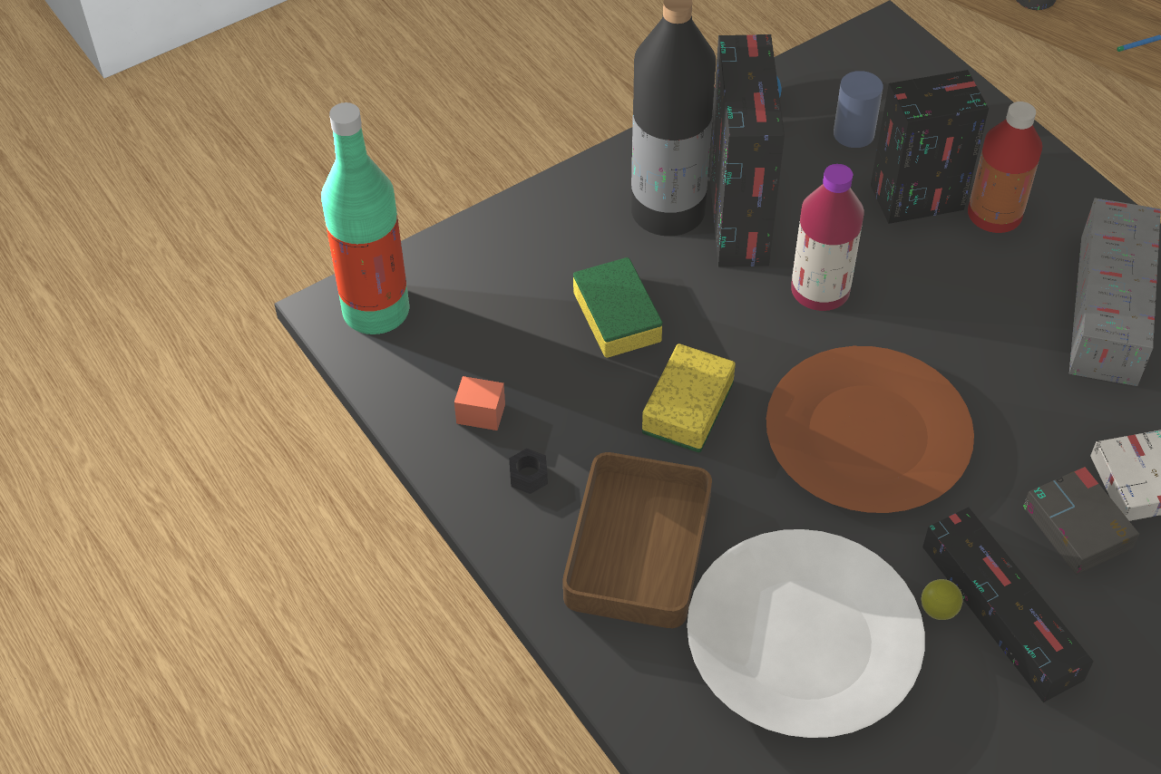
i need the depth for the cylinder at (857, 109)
2.0 m
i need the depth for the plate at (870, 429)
1.8 m
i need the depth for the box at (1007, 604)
1.7 m
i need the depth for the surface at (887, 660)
1.7 m
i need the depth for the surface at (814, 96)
2.2 m
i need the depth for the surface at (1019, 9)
3.3 m
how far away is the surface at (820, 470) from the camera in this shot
1.8 m
